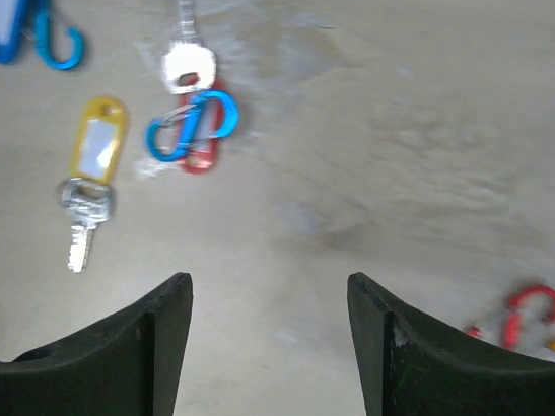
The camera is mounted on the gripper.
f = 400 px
Suppose the frame were flipped horizontally; would the blue clip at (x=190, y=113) then be leftward of the yellow-tagged key at (x=105, y=120)?
yes
Sweeping the yellow-tagged key at (x=105, y=120) farther from the blue clip: fingers go on which side of the yellow-tagged key at (x=105, y=120), left or right, in the camera view?
right
